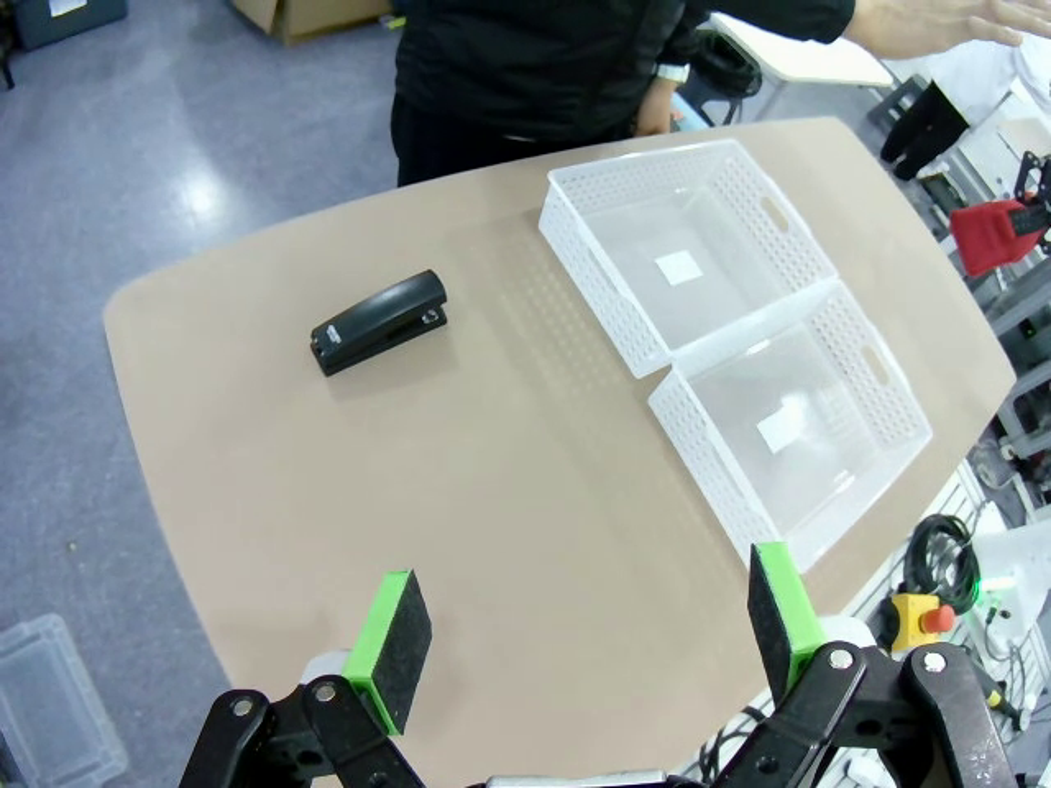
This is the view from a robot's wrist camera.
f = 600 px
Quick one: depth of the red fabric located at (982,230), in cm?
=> 46.9
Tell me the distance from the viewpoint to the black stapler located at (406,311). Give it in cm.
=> 46.8
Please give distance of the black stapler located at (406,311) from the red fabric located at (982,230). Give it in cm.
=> 57.6
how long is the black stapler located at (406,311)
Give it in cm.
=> 11.6
